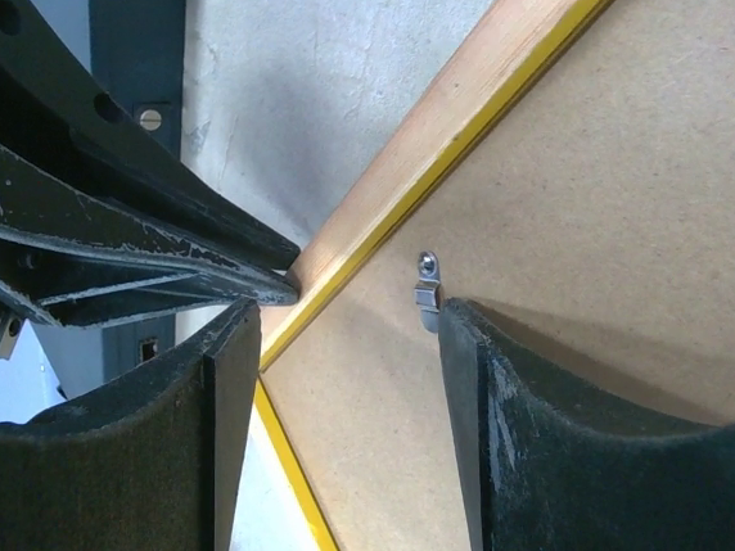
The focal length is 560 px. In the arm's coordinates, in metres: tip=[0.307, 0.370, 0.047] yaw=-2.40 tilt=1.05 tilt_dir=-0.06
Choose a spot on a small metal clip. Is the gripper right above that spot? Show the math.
Small metal clip: at (427, 290)
Where the gripper would land: (414, 292)
Error right in the picture ≈ 0.007 m
Error up in the picture ≈ 0.002 m
Picture right, in the arm's axes = (cos(yaw), sin(yaw)) = (cos(-2.40), sin(-2.40)) = (-0.737, -0.675)
Picture up, in the arm's axes = (-sin(yaw), cos(yaw)) = (0.675, -0.737)
Move = error right × picture right + error up × picture up = 0.007 × (-0.737, -0.675) + 0.002 × (0.675, -0.737) = (-0.004, -0.006) m
Target = tip + move = (0.307, 0.370) + (-0.004, -0.006) = (0.303, 0.364) m
Length of the move = √((-0.004)² + (-0.006)²) = 0.007 m
Lined up (within 0.02 m)? 0.007 < 0.02, so yes
